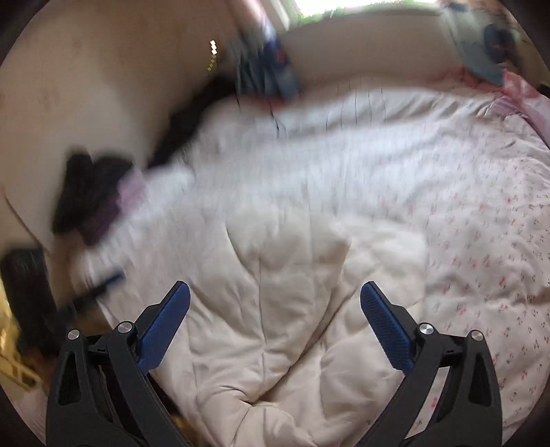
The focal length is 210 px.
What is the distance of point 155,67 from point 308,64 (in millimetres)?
908

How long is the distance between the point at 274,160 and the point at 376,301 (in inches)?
22.76

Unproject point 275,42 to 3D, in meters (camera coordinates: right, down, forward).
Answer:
(0.014, -0.840, 0.708)

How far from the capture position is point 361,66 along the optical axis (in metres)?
0.741

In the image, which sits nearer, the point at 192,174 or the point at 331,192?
the point at 331,192

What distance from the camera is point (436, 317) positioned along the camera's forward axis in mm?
175

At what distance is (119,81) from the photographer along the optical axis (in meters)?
0.724

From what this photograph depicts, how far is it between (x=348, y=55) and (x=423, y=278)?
1.024 m

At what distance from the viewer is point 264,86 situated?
93.9cm

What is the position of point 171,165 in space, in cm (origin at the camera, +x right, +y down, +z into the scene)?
(-44.2, -26.0, 83.0)

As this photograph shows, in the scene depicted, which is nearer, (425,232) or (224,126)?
(425,232)

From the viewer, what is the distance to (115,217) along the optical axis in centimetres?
58.0

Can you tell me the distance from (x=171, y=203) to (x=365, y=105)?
0.763 m

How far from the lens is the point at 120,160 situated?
0.602 m

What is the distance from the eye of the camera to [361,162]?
450 millimetres

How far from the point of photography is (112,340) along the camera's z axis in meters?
0.053

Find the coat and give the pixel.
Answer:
(275, 309)

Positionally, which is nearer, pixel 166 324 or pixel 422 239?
pixel 166 324
